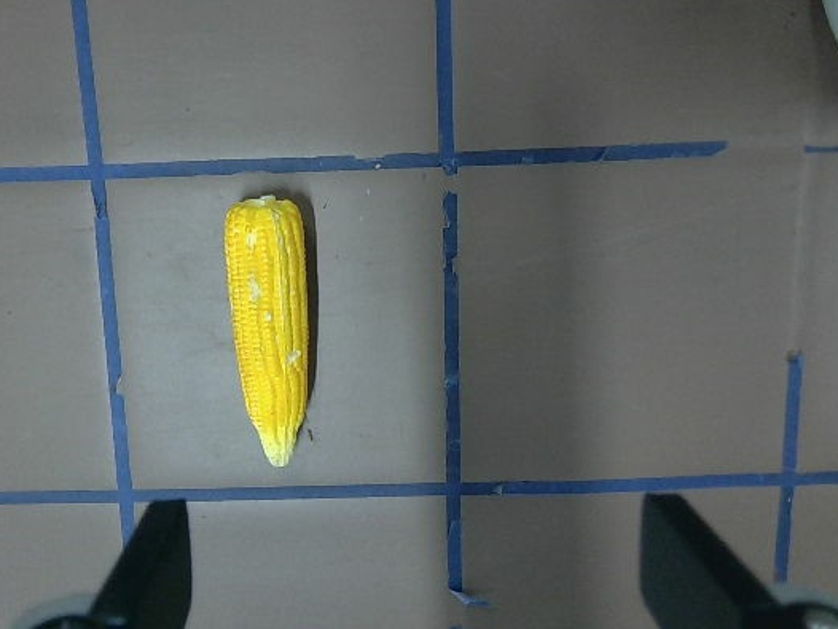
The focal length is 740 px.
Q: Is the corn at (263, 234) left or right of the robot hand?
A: left
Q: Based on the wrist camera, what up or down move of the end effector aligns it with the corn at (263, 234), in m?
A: 0.033 up
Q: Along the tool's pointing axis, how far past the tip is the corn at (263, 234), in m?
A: 0.305
